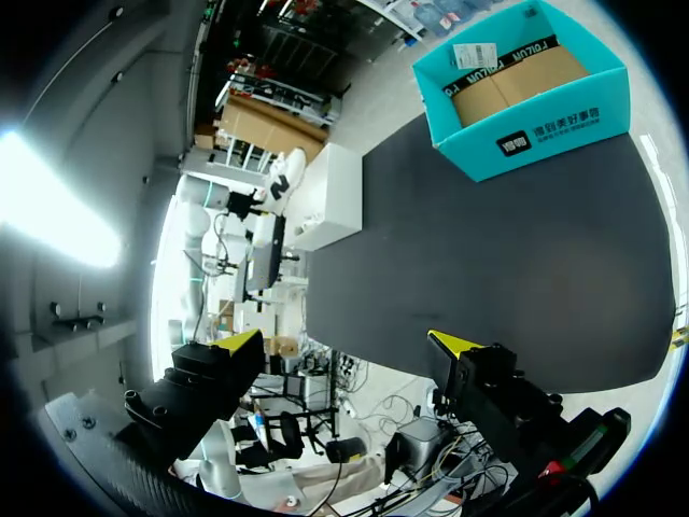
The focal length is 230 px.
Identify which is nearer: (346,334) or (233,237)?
(346,334)

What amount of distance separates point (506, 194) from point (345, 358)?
192.2 cm

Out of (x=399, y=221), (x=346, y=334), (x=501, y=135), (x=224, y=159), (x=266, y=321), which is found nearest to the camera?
(x=501, y=135)

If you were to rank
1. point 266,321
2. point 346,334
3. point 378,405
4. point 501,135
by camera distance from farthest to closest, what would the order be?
point 266,321, point 378,405, point 346,334, point 501,135

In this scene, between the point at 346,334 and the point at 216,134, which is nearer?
the point at 346,334

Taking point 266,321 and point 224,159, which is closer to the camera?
point 266,321

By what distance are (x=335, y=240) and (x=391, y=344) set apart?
1.487ft

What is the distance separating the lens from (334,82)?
3561mm

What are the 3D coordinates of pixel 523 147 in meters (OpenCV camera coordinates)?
(0.298, -0.180, 0.264)

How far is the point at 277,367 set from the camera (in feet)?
7.555

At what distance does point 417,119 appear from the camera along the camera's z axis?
0.585 metres

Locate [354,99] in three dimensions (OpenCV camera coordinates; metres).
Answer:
(0.123, -2.251, 2.782)

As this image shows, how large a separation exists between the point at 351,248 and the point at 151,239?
4774 millimetres

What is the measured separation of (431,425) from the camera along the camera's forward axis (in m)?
0.895

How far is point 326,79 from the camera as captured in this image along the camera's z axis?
12.671 feet

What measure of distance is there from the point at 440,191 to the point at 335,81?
4.476m

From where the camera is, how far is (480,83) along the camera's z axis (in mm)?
373

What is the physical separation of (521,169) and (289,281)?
1822mm

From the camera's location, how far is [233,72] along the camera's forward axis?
7.035 feet

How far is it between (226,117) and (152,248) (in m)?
2.943

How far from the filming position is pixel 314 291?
959mm

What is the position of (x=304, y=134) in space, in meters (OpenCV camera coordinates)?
(-0.676, -1.924, 3.266)

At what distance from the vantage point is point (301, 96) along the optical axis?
2.945 meters
